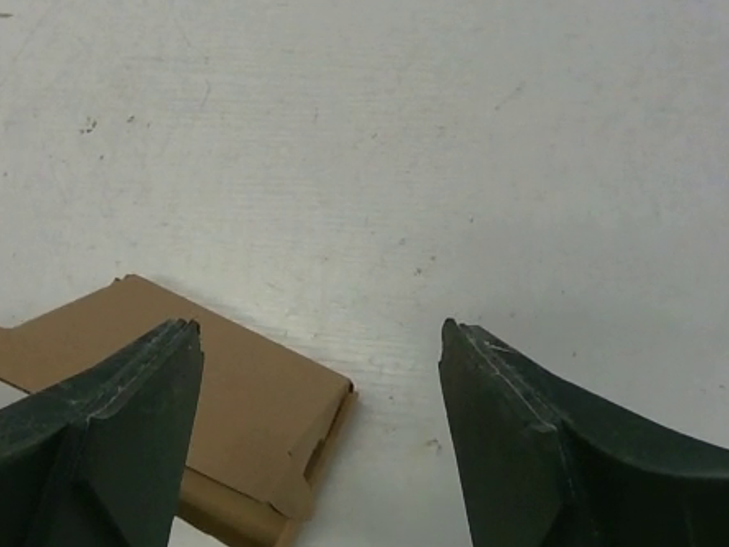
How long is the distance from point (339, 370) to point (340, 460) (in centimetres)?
4.2

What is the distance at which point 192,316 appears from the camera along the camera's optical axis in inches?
12.61

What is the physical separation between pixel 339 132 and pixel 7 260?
0.20m

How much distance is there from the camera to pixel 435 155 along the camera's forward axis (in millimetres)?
356

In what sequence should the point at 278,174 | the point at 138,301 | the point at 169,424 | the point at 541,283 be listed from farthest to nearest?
1. the point at 278,174
2. the point at 541,283
3. the point at 138,301
4. the point at 169,424

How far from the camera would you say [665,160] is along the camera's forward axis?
0.35 metres

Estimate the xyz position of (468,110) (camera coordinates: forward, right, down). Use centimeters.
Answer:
(36.3, 5.8, -9.2)

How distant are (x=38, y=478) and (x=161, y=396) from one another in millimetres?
51

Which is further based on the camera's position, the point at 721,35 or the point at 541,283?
the point at 721,35

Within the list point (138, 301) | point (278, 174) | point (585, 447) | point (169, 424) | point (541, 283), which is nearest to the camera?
point (585, 447)

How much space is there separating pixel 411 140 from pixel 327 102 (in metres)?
0.05

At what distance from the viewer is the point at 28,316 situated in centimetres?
33.7

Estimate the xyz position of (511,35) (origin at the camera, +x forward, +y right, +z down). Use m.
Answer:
(0.376, 0.086, -0.140)

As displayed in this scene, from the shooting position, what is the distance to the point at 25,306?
33.9cm

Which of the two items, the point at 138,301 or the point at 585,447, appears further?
the point at 138,301

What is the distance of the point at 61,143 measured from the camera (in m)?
0.37

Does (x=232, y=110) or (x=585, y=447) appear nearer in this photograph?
(x=585, y=447)

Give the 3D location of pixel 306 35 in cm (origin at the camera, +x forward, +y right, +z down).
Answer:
(38.1, -3.5, -14.4)

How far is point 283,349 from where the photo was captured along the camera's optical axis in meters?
0.32

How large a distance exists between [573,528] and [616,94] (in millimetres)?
333

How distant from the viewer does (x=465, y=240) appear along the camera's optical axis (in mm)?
342

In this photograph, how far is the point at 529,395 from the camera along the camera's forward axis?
3.90 inches

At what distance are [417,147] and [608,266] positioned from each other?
0.12 metres
